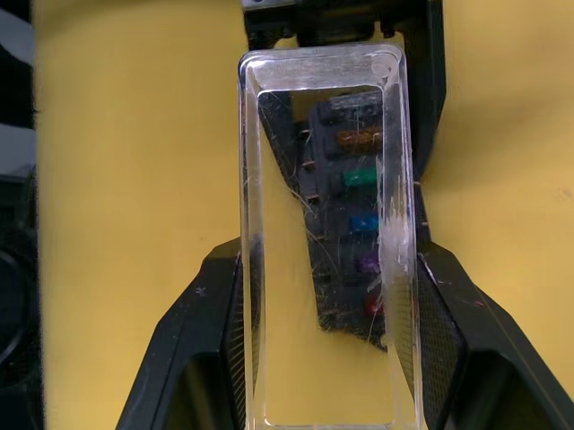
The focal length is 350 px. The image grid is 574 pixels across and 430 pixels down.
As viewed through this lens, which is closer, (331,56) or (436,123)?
(331,56)

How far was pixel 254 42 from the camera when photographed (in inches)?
4.85

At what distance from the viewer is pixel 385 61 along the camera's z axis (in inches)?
3.65

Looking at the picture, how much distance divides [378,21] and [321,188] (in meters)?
0.076

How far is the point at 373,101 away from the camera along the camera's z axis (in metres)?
0.106

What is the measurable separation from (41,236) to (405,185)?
0.195 metres

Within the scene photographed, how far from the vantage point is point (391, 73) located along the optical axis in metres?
0.093

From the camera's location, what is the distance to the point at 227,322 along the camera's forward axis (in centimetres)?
6.4

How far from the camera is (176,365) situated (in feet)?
0.189

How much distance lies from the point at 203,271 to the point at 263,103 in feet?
0.201

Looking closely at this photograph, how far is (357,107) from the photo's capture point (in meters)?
0.111

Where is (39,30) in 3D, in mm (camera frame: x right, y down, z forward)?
(-148, -109, 206)

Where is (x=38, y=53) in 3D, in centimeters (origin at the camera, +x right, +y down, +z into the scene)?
(-14.8, -9.4, 20.4)

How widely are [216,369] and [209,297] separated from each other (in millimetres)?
14

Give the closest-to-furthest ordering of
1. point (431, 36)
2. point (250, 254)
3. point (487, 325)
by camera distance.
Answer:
point (487, 325)
point (250, 254)
point (431, 36)

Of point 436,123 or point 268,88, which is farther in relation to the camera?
point 436,123

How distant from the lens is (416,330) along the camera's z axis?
0.077 m

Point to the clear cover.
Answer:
(317,70)
